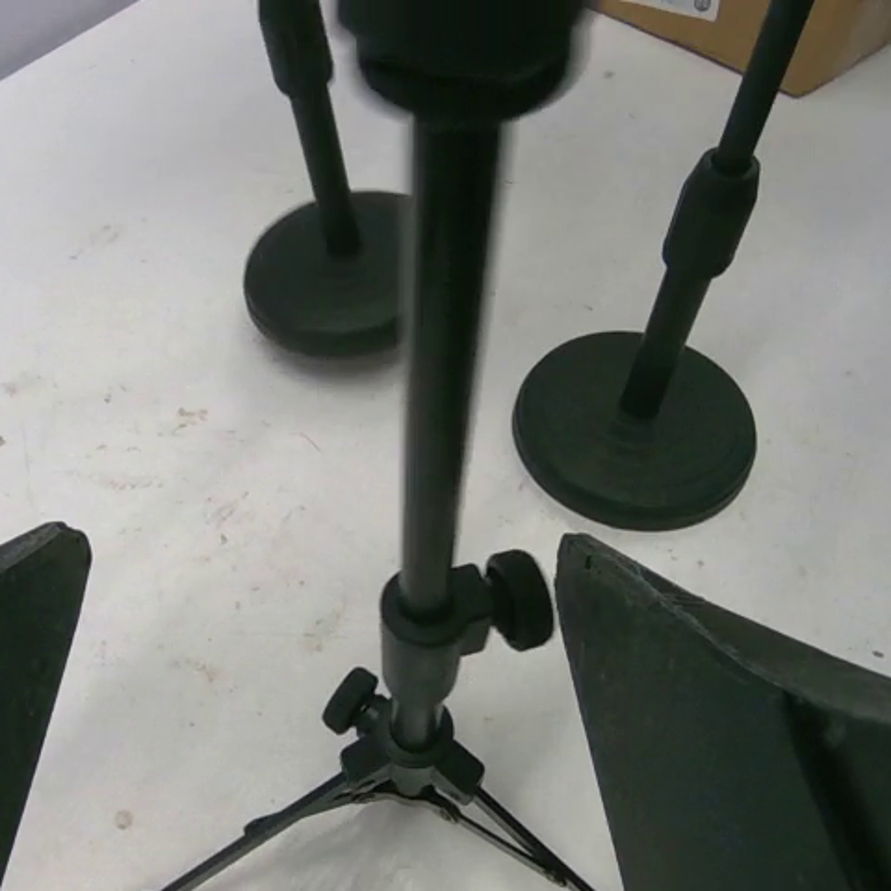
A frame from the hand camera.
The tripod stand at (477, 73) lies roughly 0.095 m from the fingertips.
